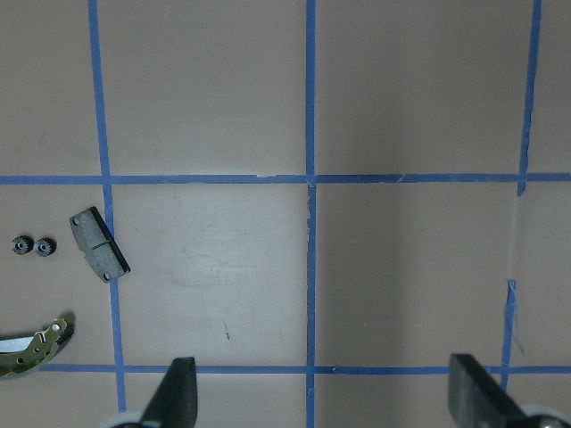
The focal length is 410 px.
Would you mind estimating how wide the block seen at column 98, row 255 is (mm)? 41mm
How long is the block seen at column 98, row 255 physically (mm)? 89mm
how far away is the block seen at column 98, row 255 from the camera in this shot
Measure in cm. 49.1cm
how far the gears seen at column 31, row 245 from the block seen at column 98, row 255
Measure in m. 0.086m
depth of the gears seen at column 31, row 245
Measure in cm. 49.9cm
